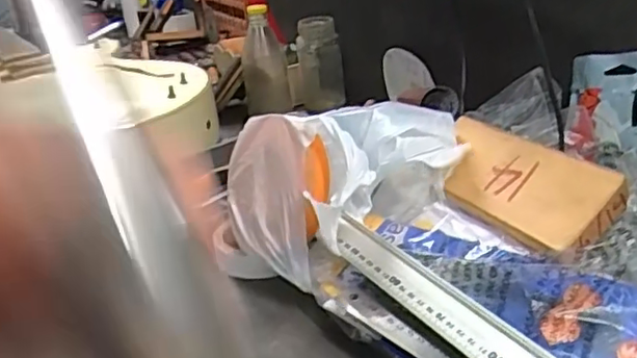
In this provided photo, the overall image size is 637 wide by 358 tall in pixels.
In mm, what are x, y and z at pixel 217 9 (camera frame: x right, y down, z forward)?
(-212, -355, 1383)

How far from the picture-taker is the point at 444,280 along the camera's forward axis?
0.465 meters

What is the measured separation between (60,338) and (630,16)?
0.538 m

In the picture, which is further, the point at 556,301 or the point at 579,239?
the point at 579,239

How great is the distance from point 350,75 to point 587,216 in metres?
0.602

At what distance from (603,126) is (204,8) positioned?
103.5 centimetres

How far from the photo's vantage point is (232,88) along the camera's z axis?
3.241 ft

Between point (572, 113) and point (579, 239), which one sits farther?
point (572, 113)

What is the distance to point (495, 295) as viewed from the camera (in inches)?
17.27

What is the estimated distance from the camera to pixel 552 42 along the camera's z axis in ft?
2.013

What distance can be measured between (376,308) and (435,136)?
16.3cm

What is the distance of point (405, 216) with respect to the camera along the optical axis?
56.3 cm

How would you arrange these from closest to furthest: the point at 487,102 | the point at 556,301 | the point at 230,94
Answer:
the point at 556,301 → the point at 487,102 → the point at 230,94

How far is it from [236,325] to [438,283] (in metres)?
0.180

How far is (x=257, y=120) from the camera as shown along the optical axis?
0.585 meters

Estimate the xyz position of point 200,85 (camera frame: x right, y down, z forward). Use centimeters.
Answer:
(-16.1, -12.6, 89.4)

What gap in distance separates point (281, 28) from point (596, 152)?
2.444 feet

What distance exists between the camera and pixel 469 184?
0.566 m

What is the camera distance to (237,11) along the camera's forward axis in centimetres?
130.5

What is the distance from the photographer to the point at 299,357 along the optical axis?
1.622 feet

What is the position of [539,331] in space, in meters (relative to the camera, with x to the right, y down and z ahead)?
(0.142, 0.098, 0.416)

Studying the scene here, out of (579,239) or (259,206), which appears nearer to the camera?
(579,239)

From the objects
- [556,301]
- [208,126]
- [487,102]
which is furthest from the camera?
[208,126]
